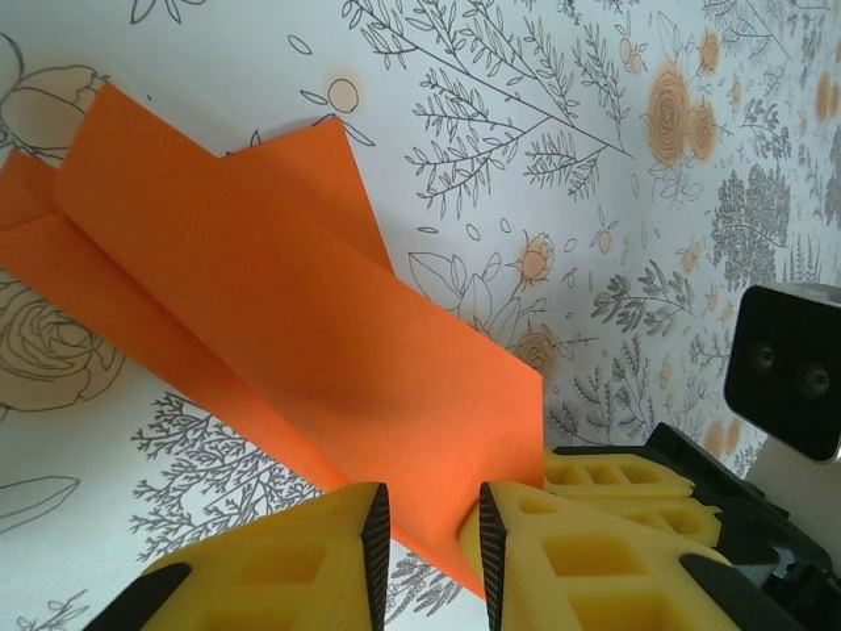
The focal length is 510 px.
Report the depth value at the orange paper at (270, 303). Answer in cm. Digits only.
10.4
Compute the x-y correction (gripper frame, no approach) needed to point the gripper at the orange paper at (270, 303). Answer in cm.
left: 3.3, then up: 2.9
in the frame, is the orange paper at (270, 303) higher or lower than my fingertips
higher
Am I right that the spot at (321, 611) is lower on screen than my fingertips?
yes
